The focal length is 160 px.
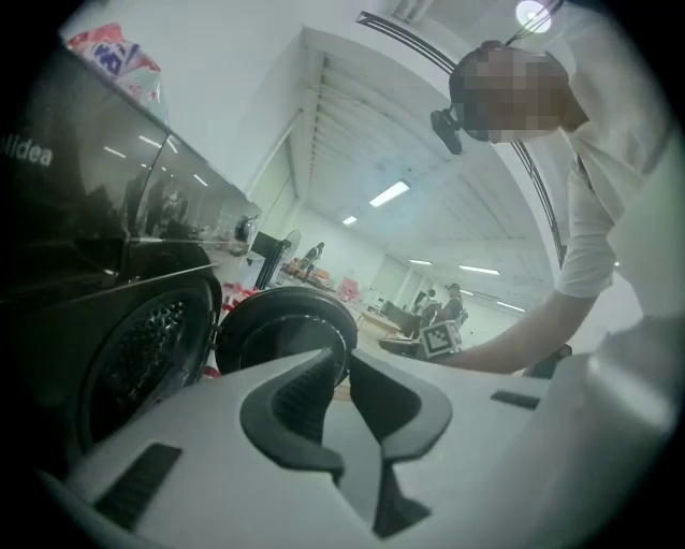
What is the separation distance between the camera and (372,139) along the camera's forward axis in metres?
1.907

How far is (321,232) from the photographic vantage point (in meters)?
5.769

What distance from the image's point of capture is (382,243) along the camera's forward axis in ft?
19.414

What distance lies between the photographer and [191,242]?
16.7 centimetres

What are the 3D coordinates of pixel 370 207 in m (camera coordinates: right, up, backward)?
(0.783, 1.827, -4.222)

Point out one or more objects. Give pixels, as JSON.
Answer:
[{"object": "open door", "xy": [285, 332]}]

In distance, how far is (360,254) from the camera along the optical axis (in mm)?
5968

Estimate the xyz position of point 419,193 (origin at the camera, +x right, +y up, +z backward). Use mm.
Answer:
(1417, 1479, -2646)

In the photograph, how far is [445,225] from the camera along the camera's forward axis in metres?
3.159

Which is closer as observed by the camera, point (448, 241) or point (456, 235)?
point (456, 235)

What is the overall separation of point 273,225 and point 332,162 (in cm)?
233.3

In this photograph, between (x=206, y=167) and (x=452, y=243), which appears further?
(x=452, y=243)

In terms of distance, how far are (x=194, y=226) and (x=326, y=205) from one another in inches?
234.37

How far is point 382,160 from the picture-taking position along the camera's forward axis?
2.271 m

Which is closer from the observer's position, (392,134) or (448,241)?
(392,134)

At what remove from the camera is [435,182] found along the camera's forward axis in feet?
6.848

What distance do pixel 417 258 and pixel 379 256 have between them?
1.653 metres

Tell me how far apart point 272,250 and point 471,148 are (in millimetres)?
2915
